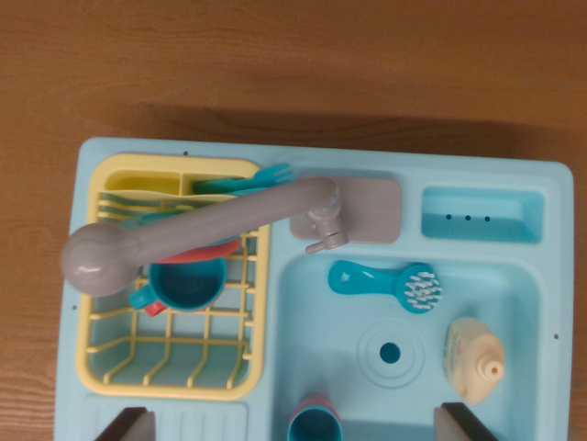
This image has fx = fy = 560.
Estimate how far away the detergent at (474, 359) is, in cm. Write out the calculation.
Physical span ≈ 6.8 cm
Opposite edges: (474, 318), (474, 404)
Span in pixels = 404 - 318 = 86 px
Distance = focal length * physical span / span in pixels = 560 * 6.8 / 86 = 44.3 cm
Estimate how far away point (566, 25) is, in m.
0.536
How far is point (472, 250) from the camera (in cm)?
43.1
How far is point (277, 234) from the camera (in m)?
0.432
